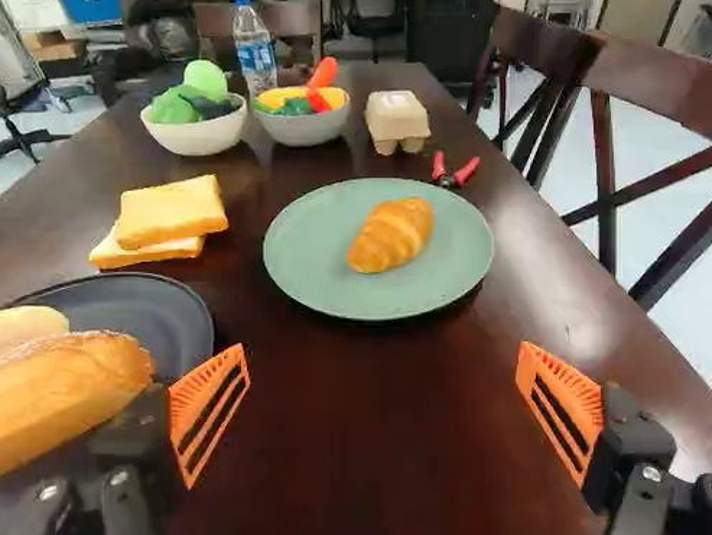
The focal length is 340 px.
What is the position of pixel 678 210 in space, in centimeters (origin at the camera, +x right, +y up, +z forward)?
(169.3, 30.3, 168.7)

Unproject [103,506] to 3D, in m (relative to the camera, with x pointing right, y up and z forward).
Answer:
(-0.072, -0.068, 0.097)

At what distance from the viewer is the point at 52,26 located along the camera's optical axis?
2.924 metres

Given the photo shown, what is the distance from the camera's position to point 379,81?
92.8cm

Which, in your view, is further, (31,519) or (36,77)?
(36,77)

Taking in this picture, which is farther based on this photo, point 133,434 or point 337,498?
point 337,498

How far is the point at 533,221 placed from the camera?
42.2 cm

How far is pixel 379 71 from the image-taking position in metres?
1.011

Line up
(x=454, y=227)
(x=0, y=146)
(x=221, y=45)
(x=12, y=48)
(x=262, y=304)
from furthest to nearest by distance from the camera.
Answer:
1. (x=12, y=48)
2. (x=0, y=146)
3. (x=221, y=45)
4. (x=454, y=227)
5. (x=262, y=304)

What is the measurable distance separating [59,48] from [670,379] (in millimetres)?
4327

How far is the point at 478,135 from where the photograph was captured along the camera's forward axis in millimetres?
637

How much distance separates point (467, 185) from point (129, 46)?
3008 mm

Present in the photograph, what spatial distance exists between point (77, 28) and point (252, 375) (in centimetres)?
407.1

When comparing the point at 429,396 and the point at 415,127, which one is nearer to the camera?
the point at 429,396

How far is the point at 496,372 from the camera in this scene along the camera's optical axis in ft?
0.880

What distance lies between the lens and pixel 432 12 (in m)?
2.774

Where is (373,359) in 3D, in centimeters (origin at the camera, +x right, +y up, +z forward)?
(1.5, -7.7, 28.6)

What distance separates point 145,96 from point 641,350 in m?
1.090

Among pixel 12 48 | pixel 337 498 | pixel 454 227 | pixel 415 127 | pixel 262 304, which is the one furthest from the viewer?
pixel 12 48

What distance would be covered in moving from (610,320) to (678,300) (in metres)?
1.393

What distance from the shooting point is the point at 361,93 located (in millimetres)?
856

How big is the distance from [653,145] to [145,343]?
3073 millimetres

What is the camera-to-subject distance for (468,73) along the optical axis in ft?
9.908
